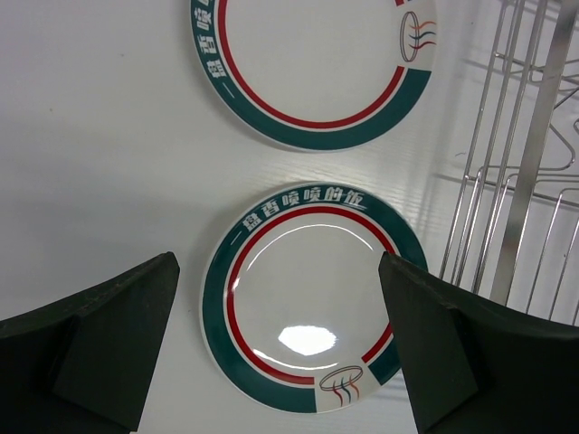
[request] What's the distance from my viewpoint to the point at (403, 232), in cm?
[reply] approx. 30.4 centimetres
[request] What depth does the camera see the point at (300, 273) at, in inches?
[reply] approx. 11.9 inches
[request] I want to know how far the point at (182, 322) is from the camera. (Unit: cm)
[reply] approx. 29.1 centimetres
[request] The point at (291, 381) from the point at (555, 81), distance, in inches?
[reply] approx. 11.7 inches
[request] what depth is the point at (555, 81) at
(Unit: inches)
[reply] approx. 9.0 inches
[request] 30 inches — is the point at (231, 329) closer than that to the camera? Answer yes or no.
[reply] yes
